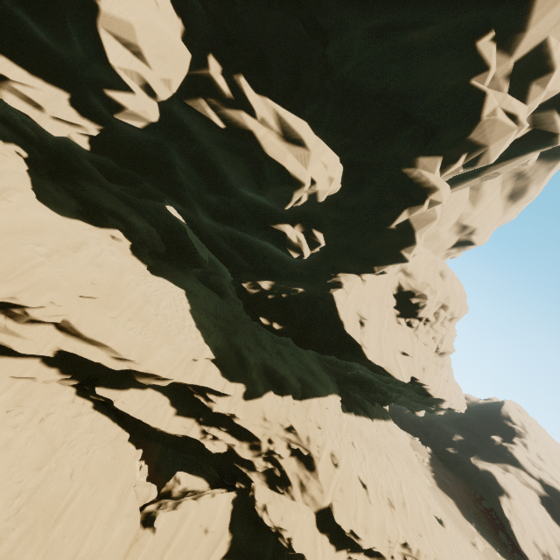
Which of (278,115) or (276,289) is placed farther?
(276,289)

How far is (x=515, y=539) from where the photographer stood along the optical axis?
131 ft

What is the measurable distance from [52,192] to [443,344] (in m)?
25.0

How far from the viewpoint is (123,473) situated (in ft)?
37.1

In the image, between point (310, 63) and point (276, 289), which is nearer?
point (310, 63)

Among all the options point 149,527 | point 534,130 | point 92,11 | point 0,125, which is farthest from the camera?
point 534,130

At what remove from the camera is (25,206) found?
9.91 metres

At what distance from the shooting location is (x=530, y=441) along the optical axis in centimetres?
5738

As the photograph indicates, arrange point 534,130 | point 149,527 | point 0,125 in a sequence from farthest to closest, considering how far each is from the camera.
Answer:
point 534,130 → point 149,527 → point 0,125

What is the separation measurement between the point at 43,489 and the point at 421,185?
61.7 ft

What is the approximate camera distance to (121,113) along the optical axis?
10.1 m

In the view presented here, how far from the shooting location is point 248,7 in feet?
38.2

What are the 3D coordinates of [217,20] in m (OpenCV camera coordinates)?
(-2.56, -10.63, 11.47)

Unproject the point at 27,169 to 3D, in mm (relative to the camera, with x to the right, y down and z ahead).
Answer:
(-9924, -4352, 11008)

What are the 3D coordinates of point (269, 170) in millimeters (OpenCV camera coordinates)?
(-454, -4562, 11633)

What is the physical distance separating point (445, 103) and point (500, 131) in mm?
2965

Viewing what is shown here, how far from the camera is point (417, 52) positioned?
464 inches

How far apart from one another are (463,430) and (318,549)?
216 ft

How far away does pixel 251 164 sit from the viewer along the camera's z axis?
11.7 meters

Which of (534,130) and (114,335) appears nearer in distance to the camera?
(114,335)

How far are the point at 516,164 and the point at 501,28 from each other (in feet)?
30.2

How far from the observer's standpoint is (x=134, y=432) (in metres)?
13.9

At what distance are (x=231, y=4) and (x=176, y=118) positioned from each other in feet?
16.2
